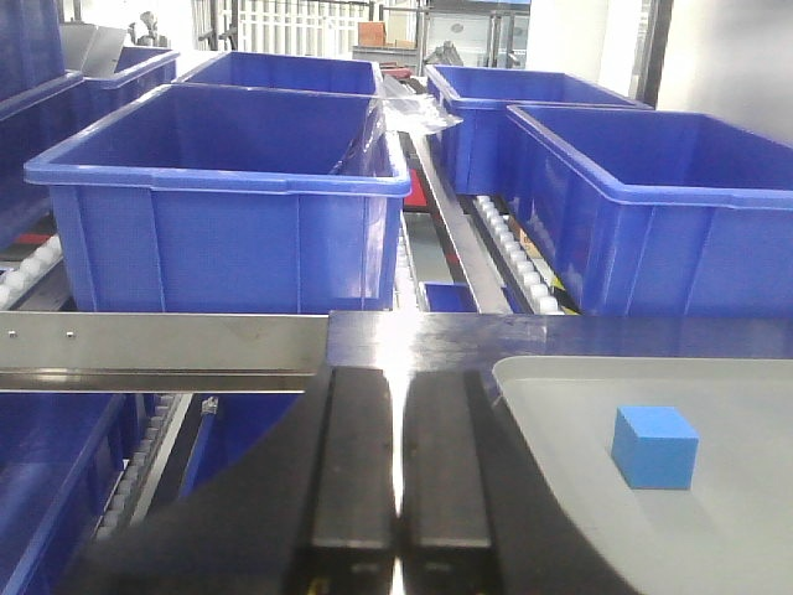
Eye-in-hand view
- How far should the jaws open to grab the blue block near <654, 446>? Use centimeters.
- In reality, the blue block near <654, 446> is 4.8 cm wide.
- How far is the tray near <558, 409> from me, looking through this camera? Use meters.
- The tray near <558, 409> appears at a camera distance of 0.434 m.
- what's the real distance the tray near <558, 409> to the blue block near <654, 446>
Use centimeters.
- A string stretched from the tray near <558, 409> to the blue block near <654, 446> would measure 9.1 cm.
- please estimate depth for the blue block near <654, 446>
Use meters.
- The camera is separated from the blue block near <654, 446> by 0.348 m.
